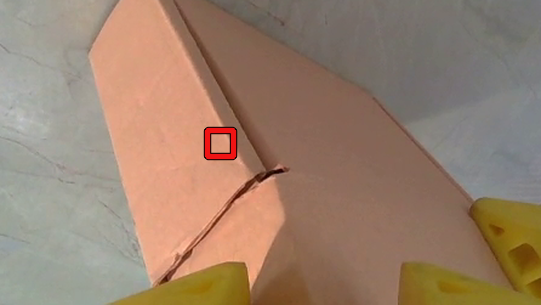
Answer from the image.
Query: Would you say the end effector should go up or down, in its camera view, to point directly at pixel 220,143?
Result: up
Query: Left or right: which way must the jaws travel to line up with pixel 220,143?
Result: left
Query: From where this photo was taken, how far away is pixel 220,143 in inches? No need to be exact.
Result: 4 in
